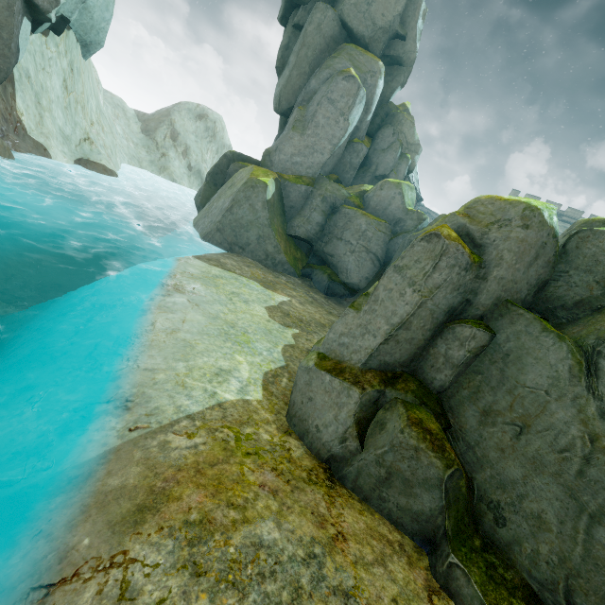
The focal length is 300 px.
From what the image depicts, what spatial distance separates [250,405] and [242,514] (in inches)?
100.0

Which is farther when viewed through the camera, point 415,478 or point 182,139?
point 182,139

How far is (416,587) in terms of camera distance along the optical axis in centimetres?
385

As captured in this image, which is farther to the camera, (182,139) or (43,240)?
(182,139)

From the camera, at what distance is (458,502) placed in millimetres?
4379

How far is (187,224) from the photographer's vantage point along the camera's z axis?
2672 cm

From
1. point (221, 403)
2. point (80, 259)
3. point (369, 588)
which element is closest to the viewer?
point (369, 588)

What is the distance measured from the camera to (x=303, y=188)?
21.4 m

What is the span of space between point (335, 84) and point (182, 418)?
23401mm

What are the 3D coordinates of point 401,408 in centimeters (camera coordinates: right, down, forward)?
(166, 179, 509)

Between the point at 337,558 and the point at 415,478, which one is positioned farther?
the point at 415,478

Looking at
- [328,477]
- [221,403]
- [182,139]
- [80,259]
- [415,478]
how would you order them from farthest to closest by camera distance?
[182,139] > [80,259] > [221,403] > [328,477] > [415,478]

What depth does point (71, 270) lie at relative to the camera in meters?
19.0

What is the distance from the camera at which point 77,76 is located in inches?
930

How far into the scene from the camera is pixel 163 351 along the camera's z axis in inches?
282

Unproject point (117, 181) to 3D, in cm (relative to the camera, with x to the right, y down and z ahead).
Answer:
(-1626, -1069, 2661)

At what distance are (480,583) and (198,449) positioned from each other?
164 inches

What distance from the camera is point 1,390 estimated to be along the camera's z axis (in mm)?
5766

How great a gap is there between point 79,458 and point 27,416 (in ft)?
5.32

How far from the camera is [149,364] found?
21.8 ft

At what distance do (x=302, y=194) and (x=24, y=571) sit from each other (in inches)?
840

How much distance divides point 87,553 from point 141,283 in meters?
8.87

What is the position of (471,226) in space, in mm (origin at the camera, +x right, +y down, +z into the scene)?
(3103, -1399, 5562)
